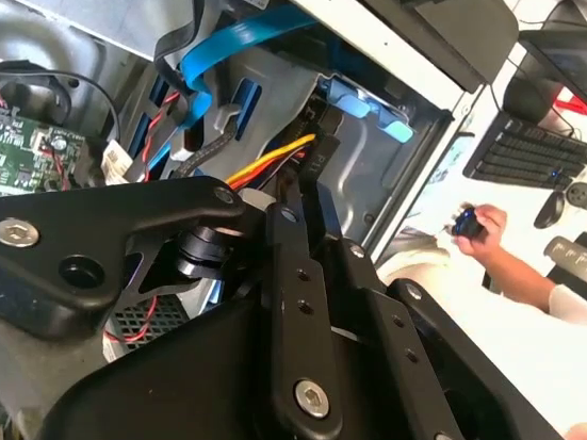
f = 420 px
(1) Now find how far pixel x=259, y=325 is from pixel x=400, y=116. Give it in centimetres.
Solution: 12
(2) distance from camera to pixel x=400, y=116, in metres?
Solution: 0.17
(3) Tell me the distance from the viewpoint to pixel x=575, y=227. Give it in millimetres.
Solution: 1261
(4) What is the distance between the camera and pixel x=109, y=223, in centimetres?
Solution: 8
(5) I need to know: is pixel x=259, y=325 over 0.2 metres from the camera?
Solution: Nope.
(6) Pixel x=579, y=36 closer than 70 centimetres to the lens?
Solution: Yep.
